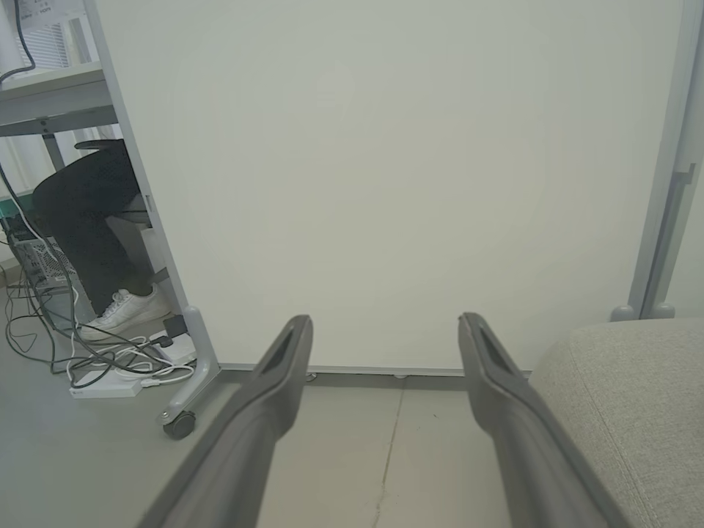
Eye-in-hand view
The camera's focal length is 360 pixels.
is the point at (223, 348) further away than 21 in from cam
yep
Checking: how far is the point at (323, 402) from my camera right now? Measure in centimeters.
83.8 cm
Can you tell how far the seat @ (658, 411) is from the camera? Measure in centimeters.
27.8 cm
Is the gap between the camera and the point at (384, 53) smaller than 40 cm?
nope
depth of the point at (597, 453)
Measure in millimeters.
284 mm
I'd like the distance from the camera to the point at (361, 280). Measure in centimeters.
74.1 cm
